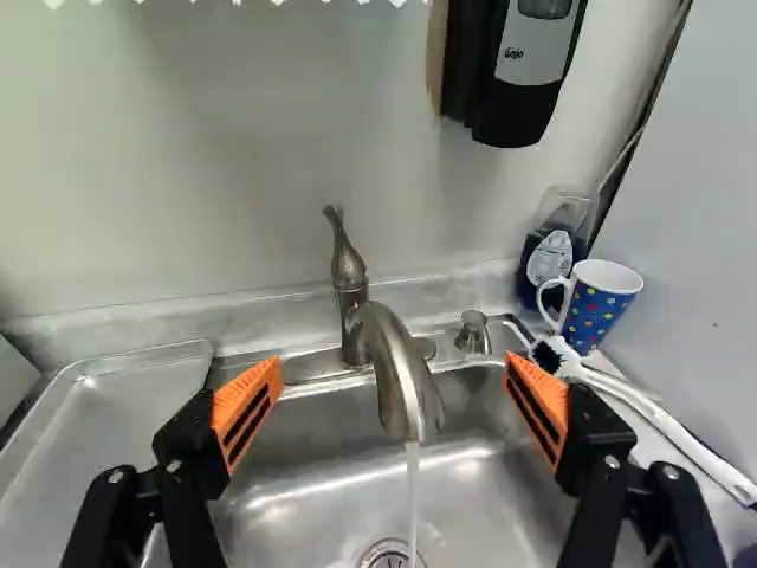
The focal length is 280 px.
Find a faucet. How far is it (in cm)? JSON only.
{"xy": [376, 337], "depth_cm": 24.3}
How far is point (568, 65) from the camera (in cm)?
29.1
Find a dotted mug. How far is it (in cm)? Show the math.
Location: (603, 286)
Endpoints: (556, 331), (612, 263)
Size in the image = √((612 − 556)² + (331 − 263)²) = 88 px
True size ≈ 13.5 cm
Distance = focal length × true size / size in the image = 280 × 13.5 / 88 = 43.0 cm
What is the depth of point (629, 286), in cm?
40.0
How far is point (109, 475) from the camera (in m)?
0.10
